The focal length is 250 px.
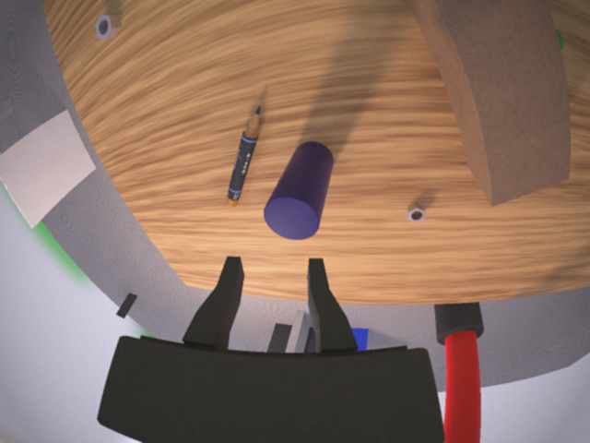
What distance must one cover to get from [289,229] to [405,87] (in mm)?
132

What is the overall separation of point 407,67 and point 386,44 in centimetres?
2.2

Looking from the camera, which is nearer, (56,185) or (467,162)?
(467,162)

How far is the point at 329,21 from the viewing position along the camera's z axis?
0.424 feet

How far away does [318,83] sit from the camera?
0.163m

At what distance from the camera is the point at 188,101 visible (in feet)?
0.636

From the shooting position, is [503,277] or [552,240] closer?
[552,240]

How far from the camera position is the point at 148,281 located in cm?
215.8

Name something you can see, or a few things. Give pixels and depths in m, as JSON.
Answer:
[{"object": "nut", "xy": [418, 215], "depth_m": 0.215}, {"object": "cylinder", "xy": [300, 193], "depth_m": 0.143}, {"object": "box", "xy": [502, 89], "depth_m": 0.084}, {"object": "marker", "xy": [242, 160], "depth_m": 0.209}]

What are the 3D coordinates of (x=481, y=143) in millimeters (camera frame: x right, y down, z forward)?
(110, -46, 111)

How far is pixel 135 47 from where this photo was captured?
15.9cm

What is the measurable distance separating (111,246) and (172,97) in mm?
2415

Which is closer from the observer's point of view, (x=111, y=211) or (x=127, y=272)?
(x=111, y=211)

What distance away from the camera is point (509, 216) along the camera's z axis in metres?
0.186

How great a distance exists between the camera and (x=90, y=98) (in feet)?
0.671

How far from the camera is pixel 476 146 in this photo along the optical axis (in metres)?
0.125

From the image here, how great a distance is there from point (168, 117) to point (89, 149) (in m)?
1.494

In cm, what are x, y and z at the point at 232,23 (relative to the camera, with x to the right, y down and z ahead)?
(-4.7, -15.0, 14.0)
